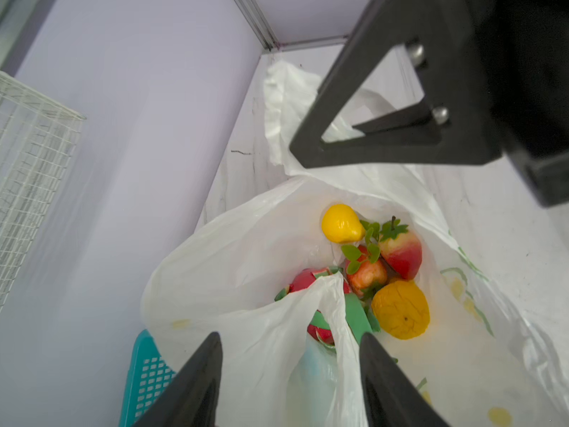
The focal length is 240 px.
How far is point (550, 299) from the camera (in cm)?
28.5
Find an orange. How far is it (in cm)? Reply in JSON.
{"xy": [399, 303], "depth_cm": 28.2}
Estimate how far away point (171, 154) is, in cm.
53.1
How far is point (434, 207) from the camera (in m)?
0.135
